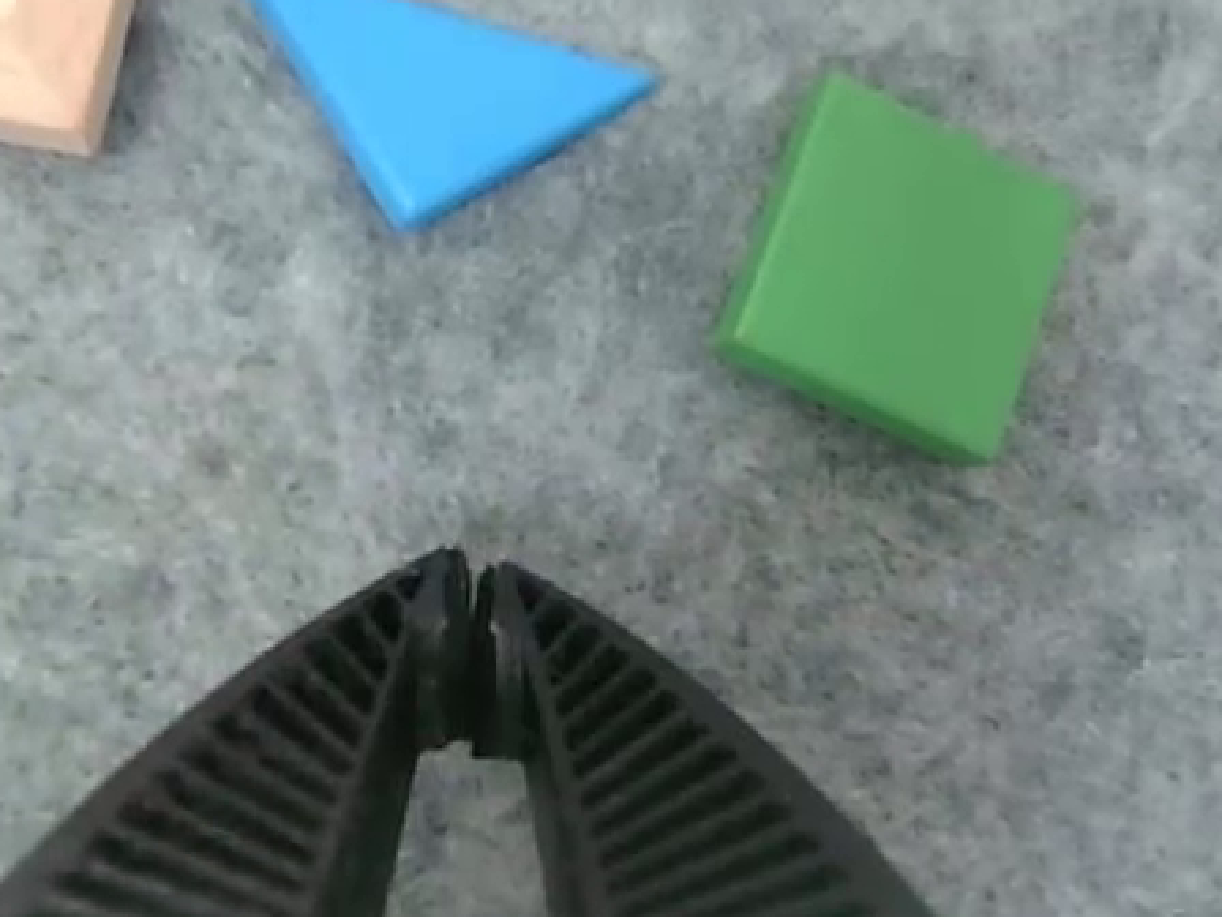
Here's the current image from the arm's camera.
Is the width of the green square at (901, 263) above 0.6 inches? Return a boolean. true
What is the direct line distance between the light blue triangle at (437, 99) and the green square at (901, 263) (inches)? 2.2 inches
